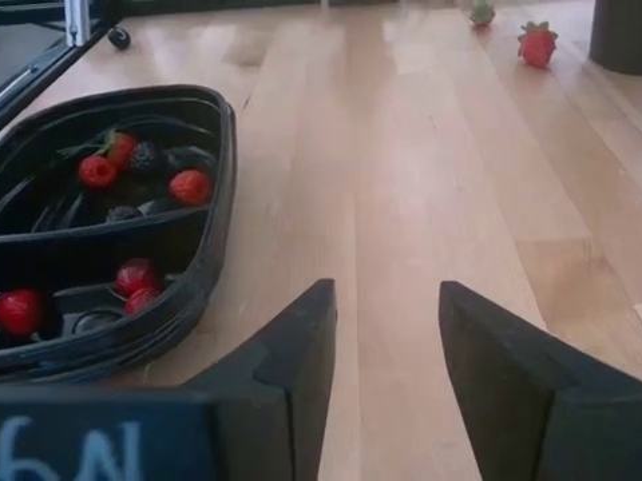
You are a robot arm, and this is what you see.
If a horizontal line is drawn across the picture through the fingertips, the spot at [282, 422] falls below it.
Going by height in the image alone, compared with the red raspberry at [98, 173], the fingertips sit lower.
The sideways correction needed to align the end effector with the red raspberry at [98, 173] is 0.188 m to the left.
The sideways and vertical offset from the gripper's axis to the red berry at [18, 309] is 0.173 m to the left and 0.050 m down.
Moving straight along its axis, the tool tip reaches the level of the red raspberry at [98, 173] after 0.208 m.
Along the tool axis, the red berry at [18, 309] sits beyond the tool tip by 0.090 m.
